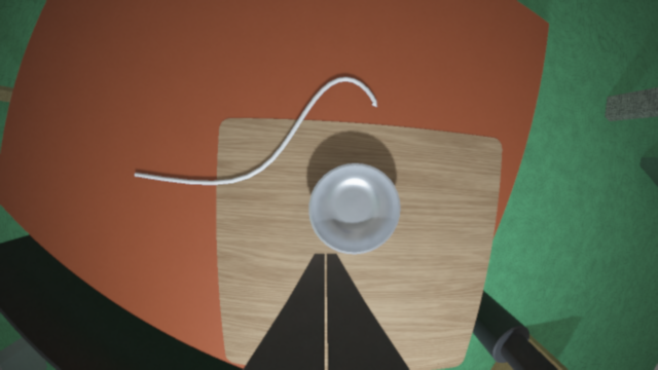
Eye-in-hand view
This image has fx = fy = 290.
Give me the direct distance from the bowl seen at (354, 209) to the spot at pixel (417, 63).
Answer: Best guess: 24.3 centimetres.
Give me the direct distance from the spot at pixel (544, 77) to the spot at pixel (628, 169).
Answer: Best guess: 93.1 centimetres.
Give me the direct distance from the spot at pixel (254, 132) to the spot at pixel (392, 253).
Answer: Best guess: 27.5 centimetres.
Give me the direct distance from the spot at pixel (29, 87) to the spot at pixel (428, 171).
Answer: Best guess: 88.9 centimetres.
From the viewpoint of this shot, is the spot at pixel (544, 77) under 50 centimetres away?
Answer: No.
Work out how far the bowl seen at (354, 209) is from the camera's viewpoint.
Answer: 41.8 centimetres or so.
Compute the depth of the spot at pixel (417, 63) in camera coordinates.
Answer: Around 40.4 centimetres.
